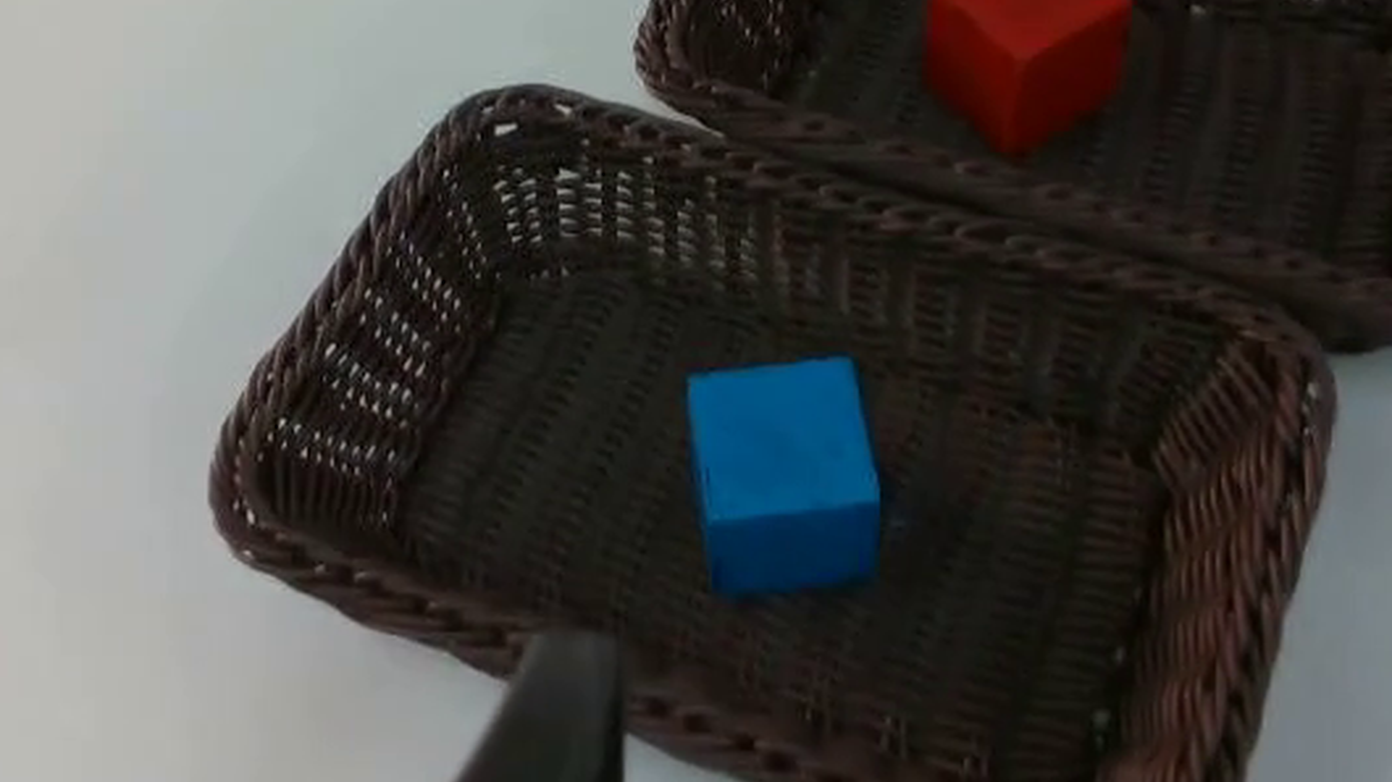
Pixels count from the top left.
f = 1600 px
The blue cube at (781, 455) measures five centimetres across.
